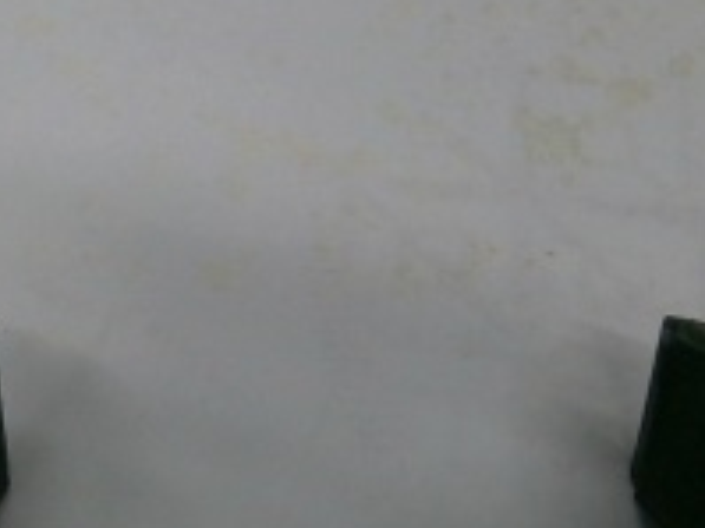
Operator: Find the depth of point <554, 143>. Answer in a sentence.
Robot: Relative to the camera, point <554, 143> sits at a depth of 0.143 m.
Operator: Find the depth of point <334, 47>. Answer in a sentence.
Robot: Relative to the camera, point <334, 47> sits at a depth of 0.148 m.
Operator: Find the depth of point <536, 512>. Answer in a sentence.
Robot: Relative to the camera, point <536, 512> sits at a depth of 0.115 m.
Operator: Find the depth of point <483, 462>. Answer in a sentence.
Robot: Relative to the camera, point <483, 462> sits at a depth of 0.117 m.
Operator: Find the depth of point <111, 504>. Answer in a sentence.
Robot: Relative to the camera, point <111, 504> sits at a depth of 0.108 m.
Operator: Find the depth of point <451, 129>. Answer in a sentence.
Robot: Relative to the camera, point <451, 129> sits at a depth of 0.143 m.
